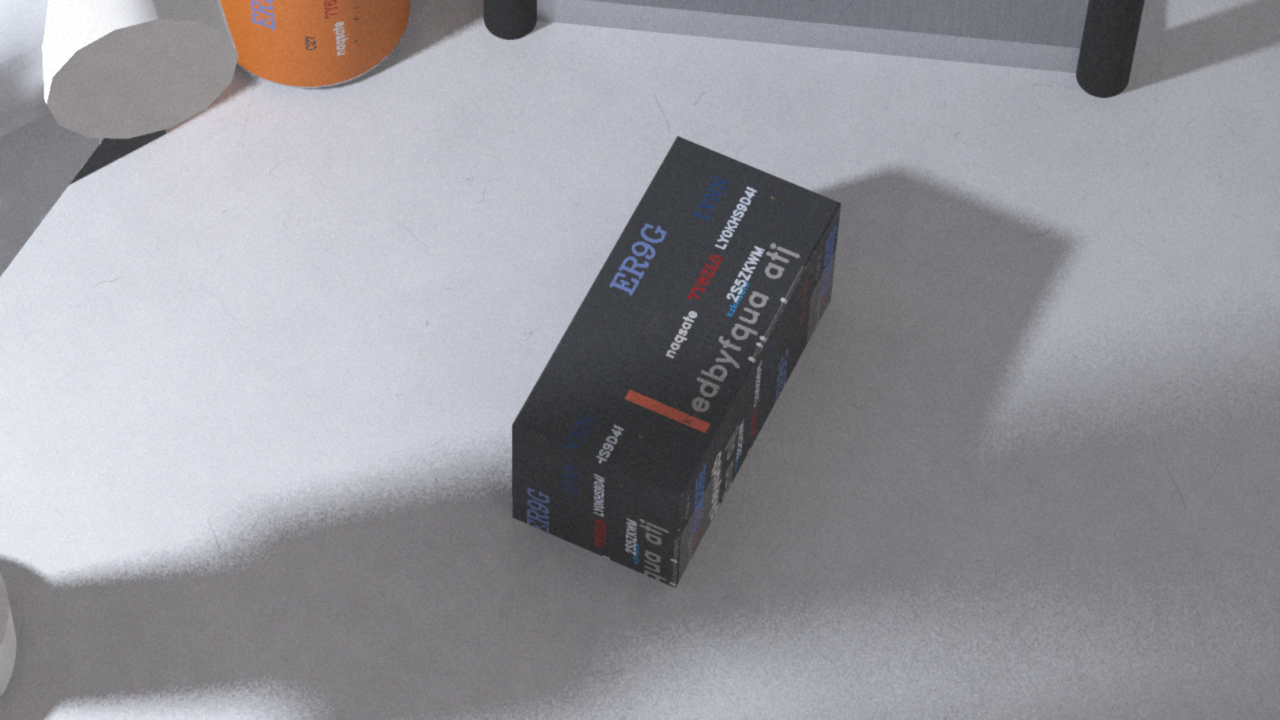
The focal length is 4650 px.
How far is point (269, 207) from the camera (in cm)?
166.7
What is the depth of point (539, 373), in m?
1.634
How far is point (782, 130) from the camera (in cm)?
168.9
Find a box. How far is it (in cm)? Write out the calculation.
Pixel: (674, 361)
Edges: (573, 543), (772, 175)
Size in pixels = √((772 - 573)² + (543 - 175)²) = 418 px
Real size ≈ 14.4 cm
Distance from the camera = focal length · real size / size in pixels = 4650 · 14.4 / 418 = 160.2 cm
